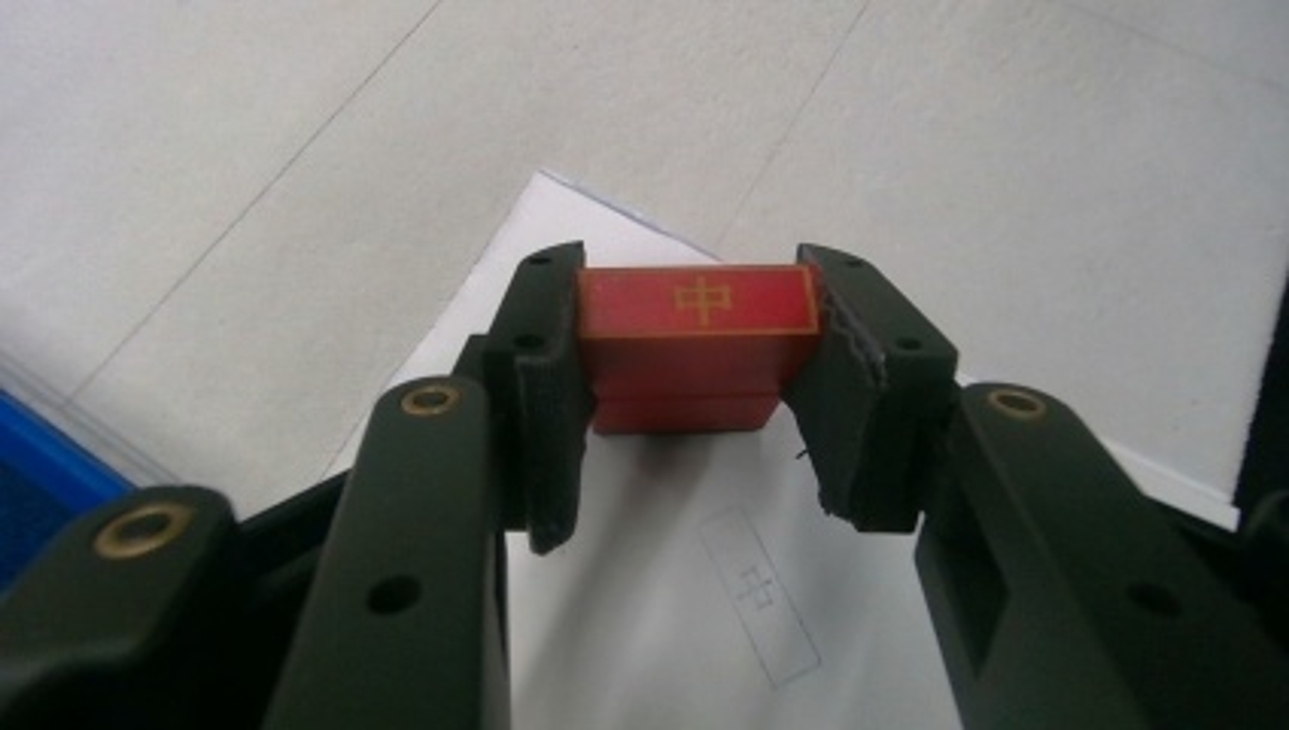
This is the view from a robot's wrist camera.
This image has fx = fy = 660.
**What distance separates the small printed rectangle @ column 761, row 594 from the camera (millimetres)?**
Depth: 115 millimetres.

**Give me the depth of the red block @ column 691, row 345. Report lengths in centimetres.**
9.7 centimetres from the camera.

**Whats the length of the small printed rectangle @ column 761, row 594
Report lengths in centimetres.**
Around 2.9 centimetres, longest side.

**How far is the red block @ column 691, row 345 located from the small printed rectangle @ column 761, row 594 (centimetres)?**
They're about 4.9 centimetres apart.

